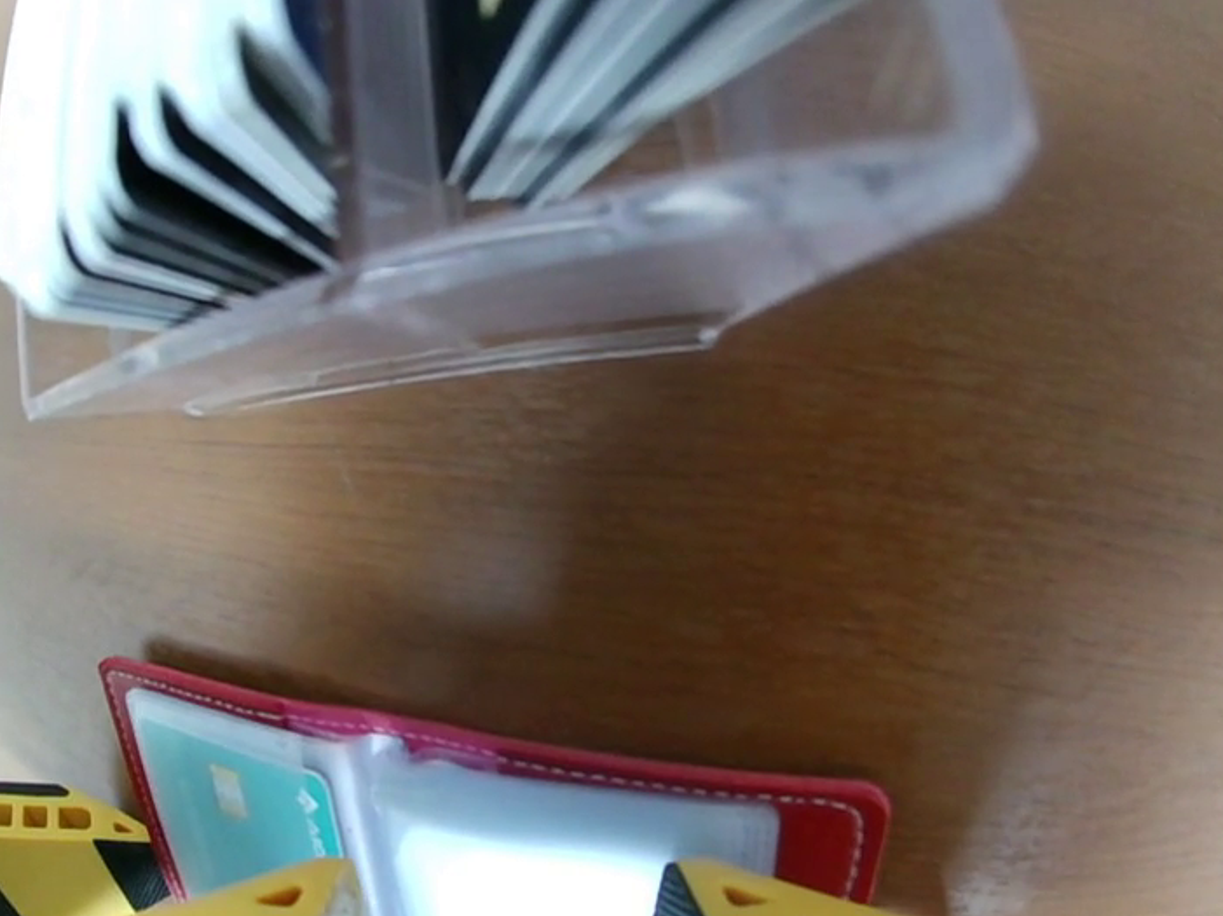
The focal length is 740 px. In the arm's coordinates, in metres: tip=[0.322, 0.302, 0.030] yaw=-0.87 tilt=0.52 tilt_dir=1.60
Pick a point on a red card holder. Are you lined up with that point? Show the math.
Red card holder: at (836, 819)
Where the gripper would land: (590, 820)
Gap right in the picture ≈ 0.036 m
Gap up in the picture ≈ 0.004 m
Picture right, in the arm's axes = (cos(yaw), sin(yaw)) = (cos(-0.87), sin(-0.87)) = (0.645, -0.764)
Picture up, in the arm's axes = (-sin(yaw), cos(yaw)) = (0.764, 0.645)
Move = gap right × picture right + gap up × picture up = 0.036 × (0.645, -0.764) + 0.004 × (0.764, 0.645) = (0.026, -0.025) m
New position = tip + move = (0.322, 0.302) + (0.026, -0.025) = (0.348, 0.277) m
Length of the move = √(0.026² + (-0.025)²) = 0.036 m
Lined up (within 0.02 m)? 0.036 ≥ 0.02, so no
